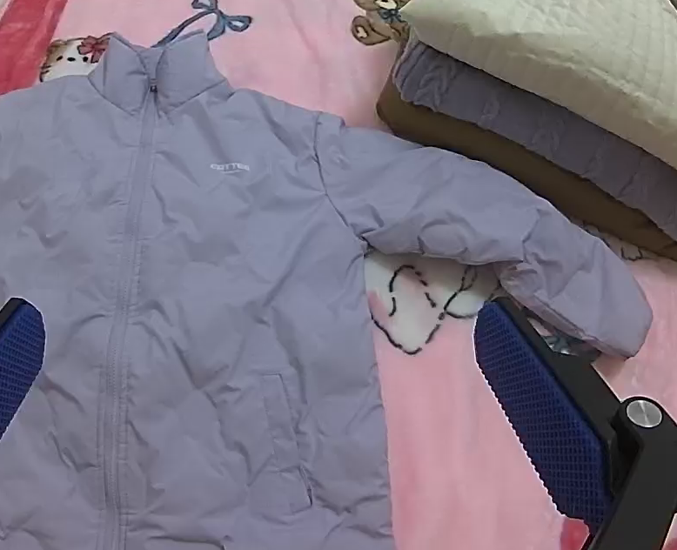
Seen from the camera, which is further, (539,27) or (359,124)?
(359,124)

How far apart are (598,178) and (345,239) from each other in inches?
13.90

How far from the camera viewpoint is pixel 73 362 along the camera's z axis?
46.7cm

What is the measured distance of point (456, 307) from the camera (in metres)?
0.617

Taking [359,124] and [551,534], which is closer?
[551,534]

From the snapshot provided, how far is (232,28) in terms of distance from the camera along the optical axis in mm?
806

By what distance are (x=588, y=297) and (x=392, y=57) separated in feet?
1.621

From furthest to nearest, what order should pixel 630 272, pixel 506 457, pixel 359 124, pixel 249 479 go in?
pixel 359 124 > pixel 630 272 > pixel 506 457 > pixel 249 479

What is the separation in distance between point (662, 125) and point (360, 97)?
439 millimetres

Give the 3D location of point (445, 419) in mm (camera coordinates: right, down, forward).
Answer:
(114, 155, 550)

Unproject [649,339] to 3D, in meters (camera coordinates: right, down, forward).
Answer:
(0.421, 0.109, 0.641)

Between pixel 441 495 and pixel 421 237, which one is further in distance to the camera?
pixel 421 237

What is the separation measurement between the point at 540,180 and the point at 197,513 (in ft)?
1.863

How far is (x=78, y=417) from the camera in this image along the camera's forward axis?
0.449 meters

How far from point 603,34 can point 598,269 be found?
286 millimetres

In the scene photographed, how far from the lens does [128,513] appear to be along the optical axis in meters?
0.425

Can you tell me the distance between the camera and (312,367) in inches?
20.94

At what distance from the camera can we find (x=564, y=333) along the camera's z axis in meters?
0.616

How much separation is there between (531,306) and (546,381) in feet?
1.819

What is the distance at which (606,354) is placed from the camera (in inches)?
24.18

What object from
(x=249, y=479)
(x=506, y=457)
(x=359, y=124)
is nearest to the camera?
(x=249, y=479)

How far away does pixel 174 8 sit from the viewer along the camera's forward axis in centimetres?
81.4

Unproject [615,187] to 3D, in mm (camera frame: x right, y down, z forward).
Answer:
(378, -97, 655)
